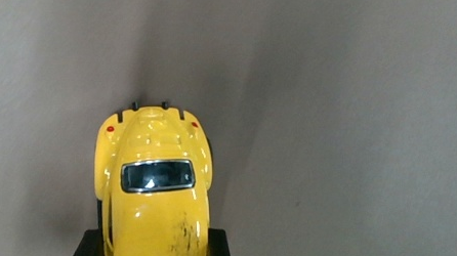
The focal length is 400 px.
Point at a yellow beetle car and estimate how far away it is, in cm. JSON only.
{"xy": [152, 156], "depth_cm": 13.9}
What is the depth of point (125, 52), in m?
0.158
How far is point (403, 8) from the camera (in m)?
0.181
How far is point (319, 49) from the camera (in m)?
0.175
